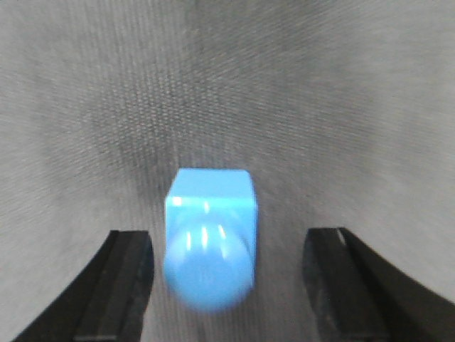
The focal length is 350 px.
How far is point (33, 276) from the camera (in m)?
0.174
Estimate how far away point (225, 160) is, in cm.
15.8
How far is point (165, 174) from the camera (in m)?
0.160
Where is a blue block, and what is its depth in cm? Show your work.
Location: (211, 236)
Edges: (165, 239), (256, 241)
Size in the image = sqrt((256 - 165)^2 + (241 - 239)^2) = 91 px
True size: about 3.0 cm
Distance = focal length * true size / size in the image = 350 * 3.0 / 91 = 11.5 cm
